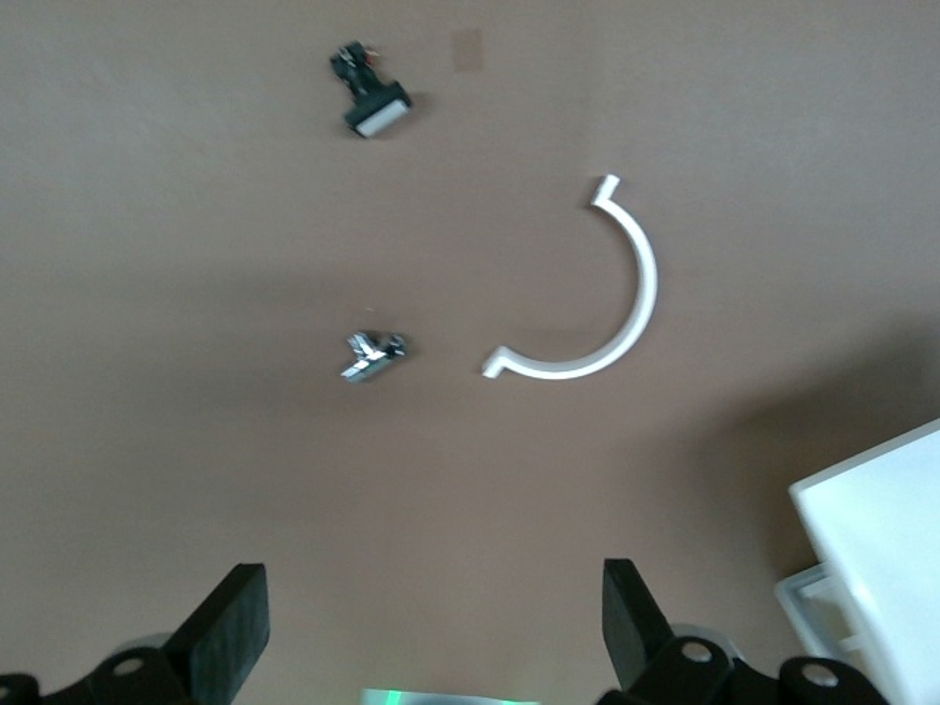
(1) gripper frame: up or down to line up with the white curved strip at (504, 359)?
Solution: Up.
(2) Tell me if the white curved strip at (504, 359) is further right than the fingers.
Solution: yep
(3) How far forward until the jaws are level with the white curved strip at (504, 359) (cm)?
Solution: 33 centimetres forward.
